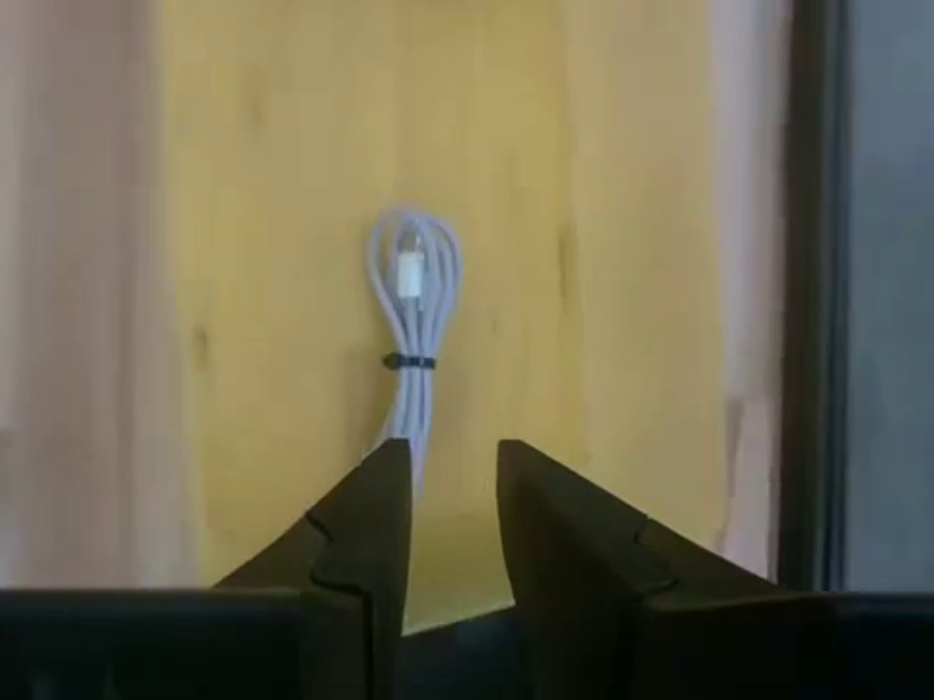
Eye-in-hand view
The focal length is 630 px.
the yellow bin at pixel [353, 158] height off gripper centerline, wrist view - up 4.1 centimeters
the yellow bin at pixel [353, 158] lateral position vs fingertips - left 2.8 centimeters
remaining stroke from fingertips to the yellow bin at pixel [353, 158] - 15.8 centimeters
